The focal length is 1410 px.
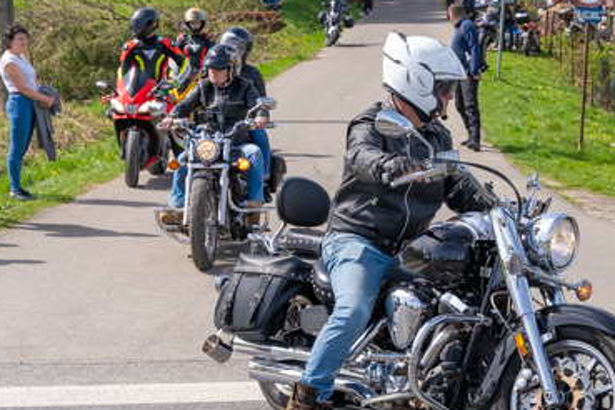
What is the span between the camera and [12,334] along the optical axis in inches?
370

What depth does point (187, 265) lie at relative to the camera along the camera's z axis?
12046 mm

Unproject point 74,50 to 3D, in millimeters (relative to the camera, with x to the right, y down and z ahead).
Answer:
(-3958, -2614, 25038)

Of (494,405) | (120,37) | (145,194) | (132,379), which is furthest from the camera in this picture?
(120,37)

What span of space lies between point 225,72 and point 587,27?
880 cm

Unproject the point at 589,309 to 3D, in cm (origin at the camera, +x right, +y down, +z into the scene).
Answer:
(118, 43, 582)

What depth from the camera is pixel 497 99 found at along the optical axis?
27592 mm

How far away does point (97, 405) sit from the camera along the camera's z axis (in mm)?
7460

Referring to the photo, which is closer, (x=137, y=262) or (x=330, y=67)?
(x=137, y=262)

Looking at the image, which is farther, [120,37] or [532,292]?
[120,37]

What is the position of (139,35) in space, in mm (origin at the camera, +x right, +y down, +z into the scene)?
(-1913, -1930, 16744)

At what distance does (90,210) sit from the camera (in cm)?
1515

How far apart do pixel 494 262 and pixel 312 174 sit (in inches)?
458

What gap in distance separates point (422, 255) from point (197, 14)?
10072 mm

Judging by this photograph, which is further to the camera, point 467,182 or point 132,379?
point 132,379

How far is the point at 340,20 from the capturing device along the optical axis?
147 feet

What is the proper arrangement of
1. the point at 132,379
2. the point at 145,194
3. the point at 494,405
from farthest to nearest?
1. the point at 145,194
2. the point at 132,379
3. the point at 494,405

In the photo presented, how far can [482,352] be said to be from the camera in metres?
6.11

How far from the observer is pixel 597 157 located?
64.4 feet

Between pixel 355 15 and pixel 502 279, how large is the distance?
182 feet

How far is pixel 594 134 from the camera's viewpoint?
22292mm

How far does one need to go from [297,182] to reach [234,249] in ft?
20.0

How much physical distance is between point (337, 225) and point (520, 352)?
112 cm
